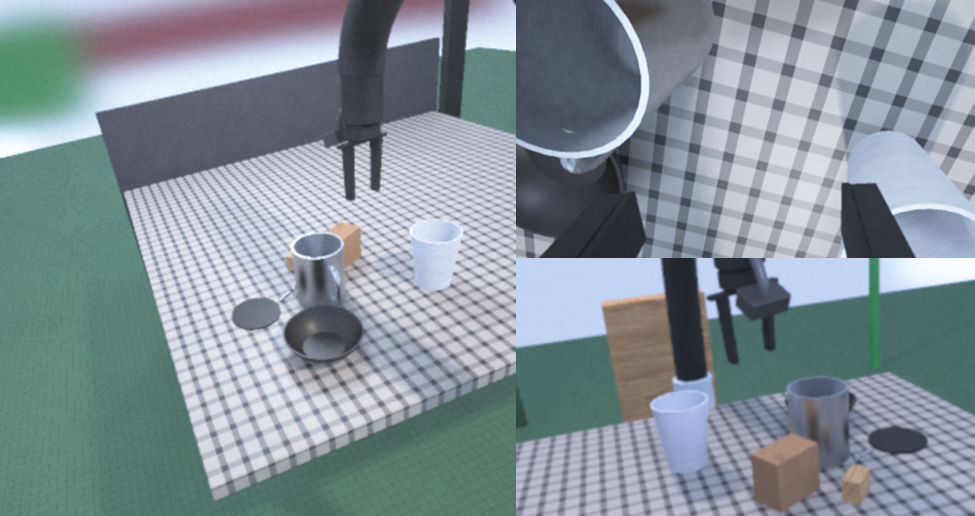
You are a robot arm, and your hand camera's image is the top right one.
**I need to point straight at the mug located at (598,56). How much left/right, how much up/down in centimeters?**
left 12.0 cm and up 0.4 cm

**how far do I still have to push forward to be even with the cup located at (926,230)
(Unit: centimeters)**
approx. 12.8 cm

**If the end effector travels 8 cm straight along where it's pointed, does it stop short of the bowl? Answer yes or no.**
yes

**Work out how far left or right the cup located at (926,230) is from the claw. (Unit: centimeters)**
right 11.2 cm

